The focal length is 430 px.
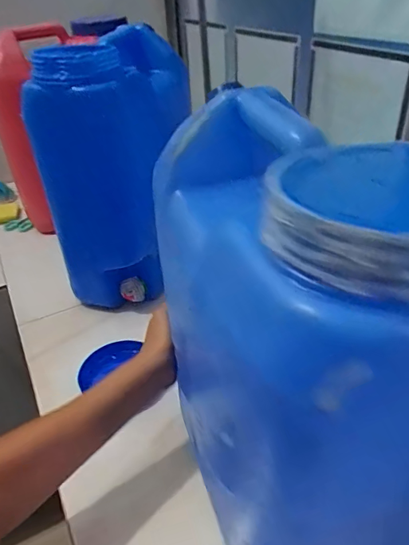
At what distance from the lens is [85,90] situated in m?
0.56

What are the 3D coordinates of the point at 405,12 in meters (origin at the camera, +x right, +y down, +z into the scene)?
(0.295, -0.382, 0.634)

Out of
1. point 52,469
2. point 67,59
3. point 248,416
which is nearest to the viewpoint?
point 248,416

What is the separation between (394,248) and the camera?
168 mm

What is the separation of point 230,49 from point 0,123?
1.904ft

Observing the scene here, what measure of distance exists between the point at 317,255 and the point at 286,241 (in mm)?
19

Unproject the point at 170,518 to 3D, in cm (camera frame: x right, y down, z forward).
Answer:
(-3.7, 26.9, 47.2)

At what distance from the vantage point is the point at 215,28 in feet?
3.20

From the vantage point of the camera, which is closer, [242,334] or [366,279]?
[366,279]

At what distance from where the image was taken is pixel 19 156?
1.07m

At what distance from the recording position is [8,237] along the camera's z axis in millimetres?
1030

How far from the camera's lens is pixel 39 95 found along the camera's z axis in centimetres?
59.3

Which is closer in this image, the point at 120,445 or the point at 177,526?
the point at 177,526

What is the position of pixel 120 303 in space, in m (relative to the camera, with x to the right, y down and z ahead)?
(-0.154, 0.057, 0.792)

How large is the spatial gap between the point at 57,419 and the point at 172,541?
18.2cm

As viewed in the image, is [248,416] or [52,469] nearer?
[248,416]

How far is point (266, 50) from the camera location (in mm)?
886

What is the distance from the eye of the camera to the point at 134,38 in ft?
2.08

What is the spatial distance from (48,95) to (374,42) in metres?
0.49

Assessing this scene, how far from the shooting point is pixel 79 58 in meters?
0.54

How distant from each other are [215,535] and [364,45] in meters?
0.69

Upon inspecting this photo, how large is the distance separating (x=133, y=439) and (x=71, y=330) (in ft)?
0.77

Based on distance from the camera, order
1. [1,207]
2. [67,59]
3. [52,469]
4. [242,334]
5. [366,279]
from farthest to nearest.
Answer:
[1,207] → [67,59] → [52,469] → [242,334] → [366,279]
